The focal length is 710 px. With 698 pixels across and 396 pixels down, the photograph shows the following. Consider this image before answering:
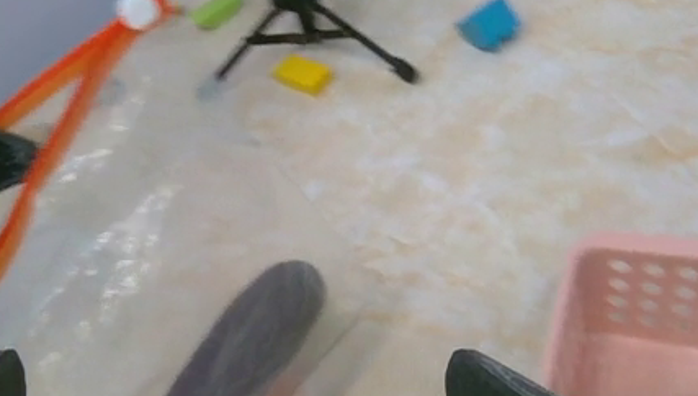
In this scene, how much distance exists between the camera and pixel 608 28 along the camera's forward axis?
572 millimetres

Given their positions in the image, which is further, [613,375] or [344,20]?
[344,20]

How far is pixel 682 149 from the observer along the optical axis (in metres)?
0.487

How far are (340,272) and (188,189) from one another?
6.63 inches

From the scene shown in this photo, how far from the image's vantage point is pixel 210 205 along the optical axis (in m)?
0.567

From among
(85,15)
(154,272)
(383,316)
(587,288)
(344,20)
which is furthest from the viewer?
(85,15)

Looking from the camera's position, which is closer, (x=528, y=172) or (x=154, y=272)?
(x=528, y=172)

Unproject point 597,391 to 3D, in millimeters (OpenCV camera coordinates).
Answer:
(135, 107, 401)

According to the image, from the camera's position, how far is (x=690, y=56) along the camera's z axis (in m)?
0.534

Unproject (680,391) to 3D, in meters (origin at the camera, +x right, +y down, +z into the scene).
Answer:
(0.174, 0.103, 0.390)

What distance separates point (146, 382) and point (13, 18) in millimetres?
474

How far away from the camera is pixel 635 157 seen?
0.492 m

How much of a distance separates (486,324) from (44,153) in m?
0.277

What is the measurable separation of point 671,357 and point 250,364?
22.9 cm

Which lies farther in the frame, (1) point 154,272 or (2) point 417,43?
(2) point 417,43

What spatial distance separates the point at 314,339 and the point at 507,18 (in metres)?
0.315

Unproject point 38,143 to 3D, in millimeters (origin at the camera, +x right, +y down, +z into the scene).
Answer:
(-140, -25, 307)

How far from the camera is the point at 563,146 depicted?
51.3 centimetres

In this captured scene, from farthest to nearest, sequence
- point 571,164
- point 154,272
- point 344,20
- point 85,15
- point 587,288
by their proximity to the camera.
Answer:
point 85,15 > point 344,20 > point 154,272 > point 571,164 > point 587,288

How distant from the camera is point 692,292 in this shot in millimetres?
368

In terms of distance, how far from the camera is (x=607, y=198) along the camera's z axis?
0.478 m

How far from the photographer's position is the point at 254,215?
54.8 cm

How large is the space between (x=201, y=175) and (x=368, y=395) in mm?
252
